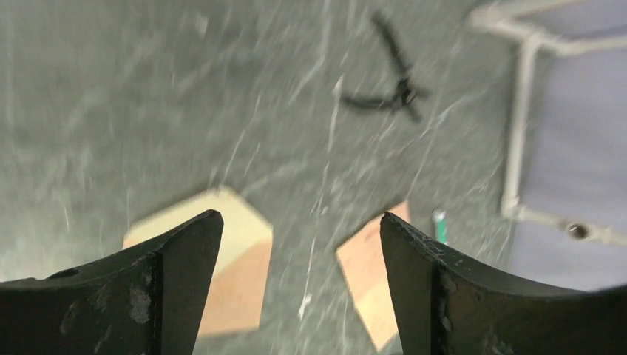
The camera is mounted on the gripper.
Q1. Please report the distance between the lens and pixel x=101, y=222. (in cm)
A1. Pixel x=101, y=222 sits about 29.2 cm away.

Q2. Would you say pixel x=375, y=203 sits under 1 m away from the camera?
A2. Yep

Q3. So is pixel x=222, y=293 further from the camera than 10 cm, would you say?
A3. Yep

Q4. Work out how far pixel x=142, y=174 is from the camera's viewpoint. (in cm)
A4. Depth: 30.5 cm.

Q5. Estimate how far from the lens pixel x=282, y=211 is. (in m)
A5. Pixel x=282, y=211 sits about 0.397 m away.

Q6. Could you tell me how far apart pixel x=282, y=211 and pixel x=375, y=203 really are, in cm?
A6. 16.1 cm

